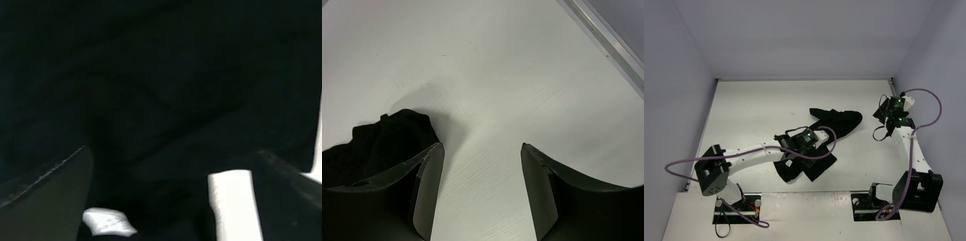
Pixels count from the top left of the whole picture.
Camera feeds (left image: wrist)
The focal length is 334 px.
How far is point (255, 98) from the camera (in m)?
0.222
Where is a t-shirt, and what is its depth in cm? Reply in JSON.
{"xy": [135, 36], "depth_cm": 21.0}
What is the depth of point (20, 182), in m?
0.102
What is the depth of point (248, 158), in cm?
23.4
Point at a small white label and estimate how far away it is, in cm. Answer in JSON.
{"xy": [106, 224], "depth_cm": 25.1}
